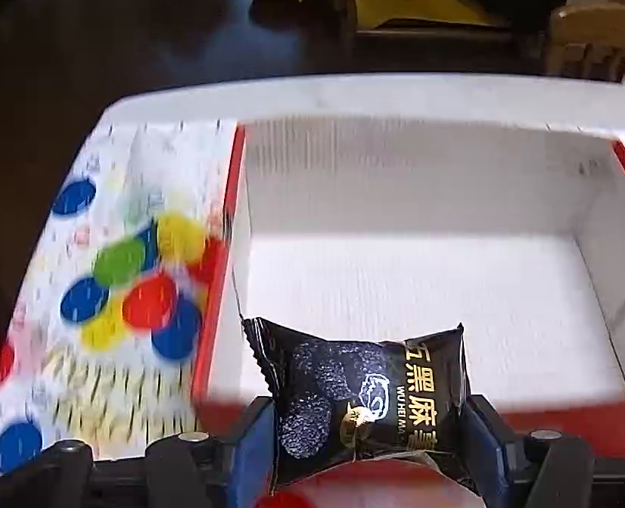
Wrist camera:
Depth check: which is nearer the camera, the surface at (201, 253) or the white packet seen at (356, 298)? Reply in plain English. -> I don't see any white packet in this image.
Is the camera closer to the surface at (614, 282) than to the surface at (212, 356)? Reply YES or NO. -> NO
